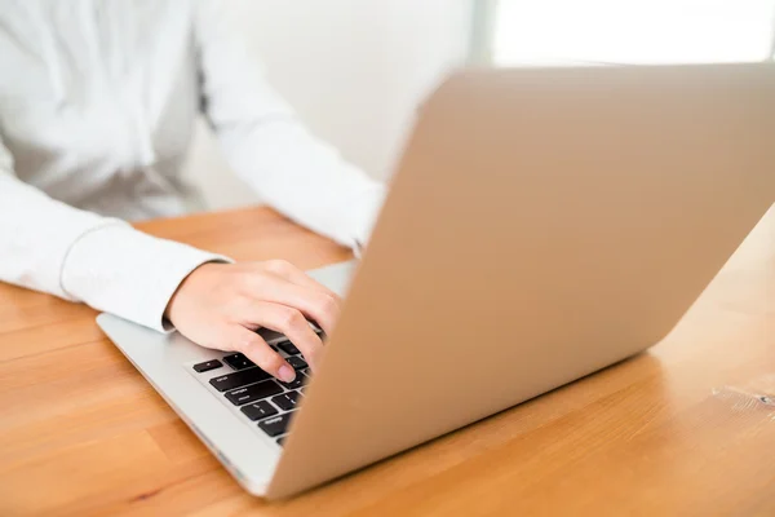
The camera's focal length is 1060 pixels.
[request] between the shirt cuff near x=129, y=273 and the laptop keyboard near x=260, y=389 which is further from camera
[reply] the shirt cuff
[request] Looking at this photo, what's the depth of the laptop key near x=239, y=379? A rough figure will do. Write numbers in words.
[reply] sixty-seven centimetres
[request] Next: overall length of the laptop key near x=239, y=379. A rough figure will do. Write numbers in words.
[reply] four centimetres
[request] Any idea how far the shirt cuff near x=129, y=273 is from the laptop keyboard near x=260, y=389? A rough figure will do. Write numbers in words.
[reply] twenty centimetres
